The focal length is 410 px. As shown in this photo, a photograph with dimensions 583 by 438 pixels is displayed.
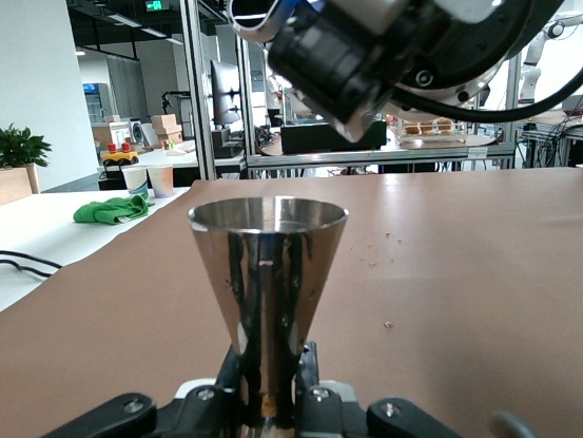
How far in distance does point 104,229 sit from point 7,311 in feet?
1.28

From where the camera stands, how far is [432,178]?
1126mm

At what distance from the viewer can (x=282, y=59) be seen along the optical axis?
7.97 inches

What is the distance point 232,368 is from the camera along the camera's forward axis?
0.14 meters

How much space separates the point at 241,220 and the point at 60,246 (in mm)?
777

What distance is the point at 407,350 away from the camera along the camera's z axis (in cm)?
38.0

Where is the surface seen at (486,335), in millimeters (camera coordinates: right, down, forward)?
(192, 114, 394)

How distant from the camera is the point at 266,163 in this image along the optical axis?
1.84 m

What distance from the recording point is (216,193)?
1.11 m

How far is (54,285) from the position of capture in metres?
0.58

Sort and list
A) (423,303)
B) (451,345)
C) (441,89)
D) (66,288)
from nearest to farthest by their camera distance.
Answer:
1. (441,89)
2. (451,345)
3. (423,303)
4. (66,288)

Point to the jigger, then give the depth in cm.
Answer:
(268, 268), 11.0 cm

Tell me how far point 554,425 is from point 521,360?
76mm

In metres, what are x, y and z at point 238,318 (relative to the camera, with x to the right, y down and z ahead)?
(-0.015, 0.029, 0.120)

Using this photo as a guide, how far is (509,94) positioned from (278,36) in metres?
1.85

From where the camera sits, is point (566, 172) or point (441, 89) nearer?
point (441, 89)

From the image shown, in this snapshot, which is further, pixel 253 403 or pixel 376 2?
pixel 376 2

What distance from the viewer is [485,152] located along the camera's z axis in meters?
1.77
